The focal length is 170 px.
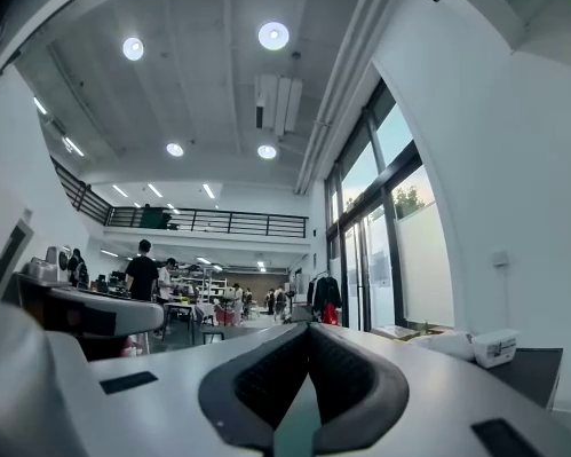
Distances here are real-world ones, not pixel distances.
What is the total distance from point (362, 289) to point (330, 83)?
384.4 centimetres

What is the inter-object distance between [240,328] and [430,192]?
5400mm

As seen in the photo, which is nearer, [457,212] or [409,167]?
[457,212]

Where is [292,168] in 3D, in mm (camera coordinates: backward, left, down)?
(-6393, -230, -2244)

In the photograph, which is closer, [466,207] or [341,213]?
[466,207]

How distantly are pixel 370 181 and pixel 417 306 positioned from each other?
2103mm

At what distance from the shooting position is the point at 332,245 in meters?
4.39

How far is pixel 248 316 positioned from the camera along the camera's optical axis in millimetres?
6221

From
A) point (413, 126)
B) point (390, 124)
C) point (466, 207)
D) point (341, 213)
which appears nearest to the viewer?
point (466, 207)

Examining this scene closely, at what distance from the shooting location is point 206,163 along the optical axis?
239.27 inches

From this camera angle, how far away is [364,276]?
2.54m

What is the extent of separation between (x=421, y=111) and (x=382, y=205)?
1380 millimetres

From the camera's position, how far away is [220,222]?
5.72m

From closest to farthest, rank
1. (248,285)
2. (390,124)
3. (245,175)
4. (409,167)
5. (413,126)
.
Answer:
(413,126) → (409,167) → (390,124) → (245,175) → (248,285)

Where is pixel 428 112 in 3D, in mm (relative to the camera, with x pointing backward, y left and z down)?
(-1102, -1250, -1090)

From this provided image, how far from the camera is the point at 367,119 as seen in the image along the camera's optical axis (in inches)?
107.73

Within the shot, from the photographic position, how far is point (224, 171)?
6.11 meters

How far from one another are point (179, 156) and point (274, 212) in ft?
13.91

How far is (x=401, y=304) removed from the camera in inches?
64.93

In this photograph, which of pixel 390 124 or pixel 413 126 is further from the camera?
pixel 390 124

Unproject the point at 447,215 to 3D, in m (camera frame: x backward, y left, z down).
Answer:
(-0.951, -1.183, -0.113)

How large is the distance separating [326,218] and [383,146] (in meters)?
2.72

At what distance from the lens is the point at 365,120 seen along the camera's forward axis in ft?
9.25
